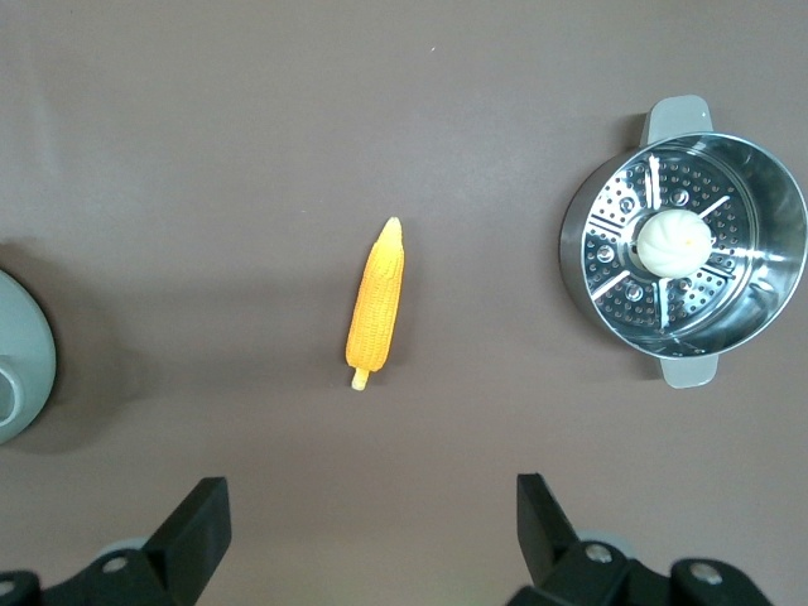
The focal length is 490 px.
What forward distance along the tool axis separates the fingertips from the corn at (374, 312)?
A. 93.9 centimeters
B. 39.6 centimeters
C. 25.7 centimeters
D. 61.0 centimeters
B
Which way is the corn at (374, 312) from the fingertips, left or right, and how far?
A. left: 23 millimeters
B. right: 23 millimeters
A
